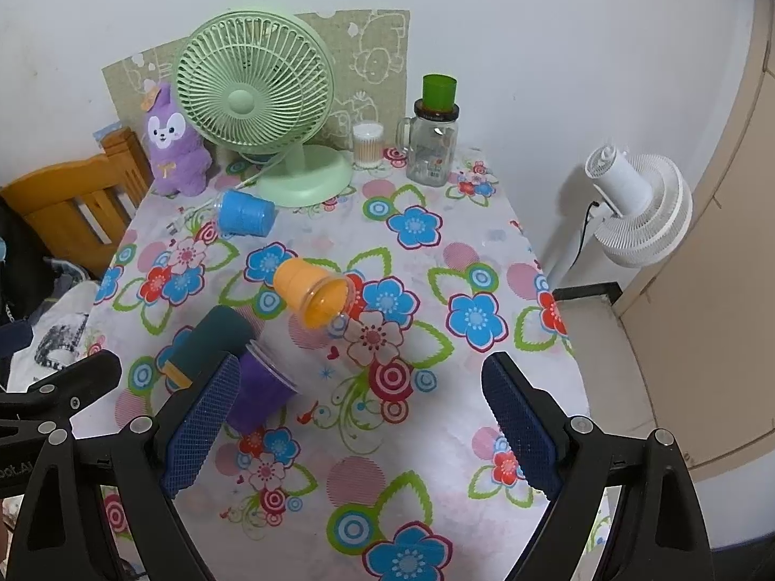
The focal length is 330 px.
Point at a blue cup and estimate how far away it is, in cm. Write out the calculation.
Location: (245, 215)
Opposite edges: (242, 234), (247, 193)
Size in the image = sqrt((247 - 242)^2 + (234 - 193)^2) = 41 px
Physical size ≈ 6.2 cm
Depth = focal length * physical size / size in the image = 330 * 6.2 / 41 = 49.9 cm
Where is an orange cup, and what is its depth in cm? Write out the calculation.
Location: (319, 295)
Opposite edges: (291, 258), (337, 315)
Size in the image = sqrt((337 - 291)^2 + (315 - 258)^2) = 73 px
Physical size ≈ 8.8 cm
Depth = focal length * physical size / size in the image = 330 * 8.8 / 73 = 39.8 cm
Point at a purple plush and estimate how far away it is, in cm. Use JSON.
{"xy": [179, 159], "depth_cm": 51.8}
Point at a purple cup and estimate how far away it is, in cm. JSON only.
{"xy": [266, 389], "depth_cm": 28.9}
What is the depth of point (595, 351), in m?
1.06
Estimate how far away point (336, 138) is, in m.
0.63
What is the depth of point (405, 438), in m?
0.31
